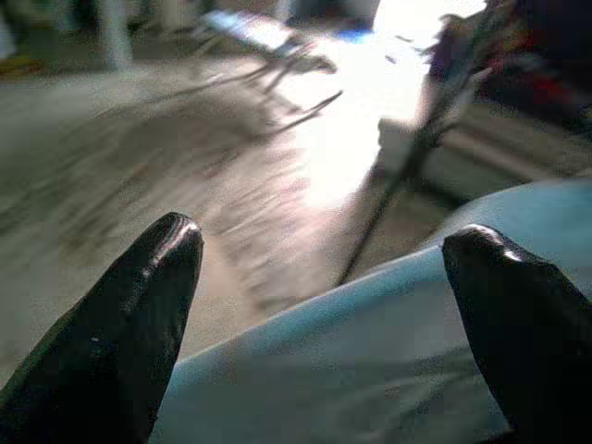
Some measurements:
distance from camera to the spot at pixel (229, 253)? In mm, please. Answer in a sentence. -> The estimated depth of the spot at pixel (229, 253) from the camera is 1011 mm.
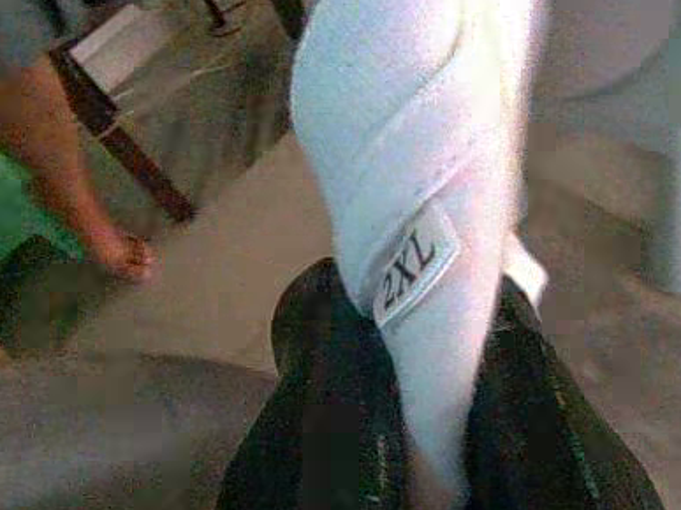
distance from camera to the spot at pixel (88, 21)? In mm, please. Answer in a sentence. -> The estimated depth of the spot at pixel (88, 21) from the camera is 287 mm.
